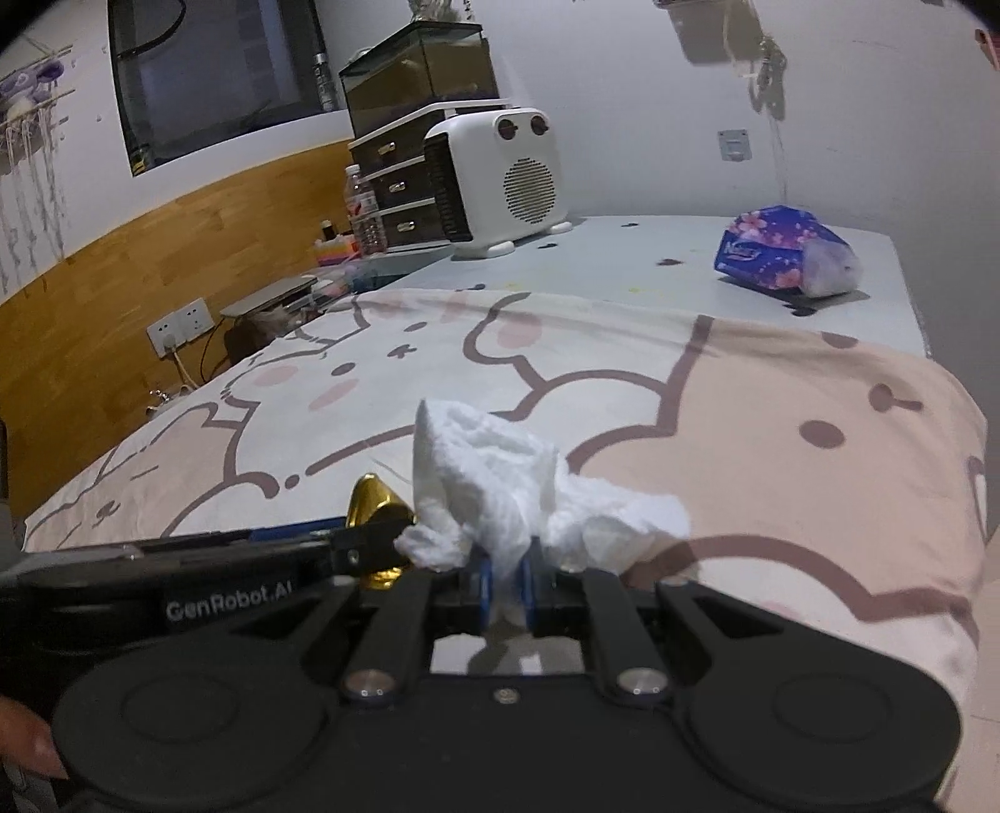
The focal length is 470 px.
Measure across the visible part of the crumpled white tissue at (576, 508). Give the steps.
True span ≈ 8.9 cm
Edge pixels: (412, 480), (690, 528)
Apparent span = √((690 - 412)² + (528 - 480)²) = 282 px
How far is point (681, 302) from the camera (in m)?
0.382
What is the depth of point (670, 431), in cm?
22.7
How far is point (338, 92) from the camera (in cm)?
108.5
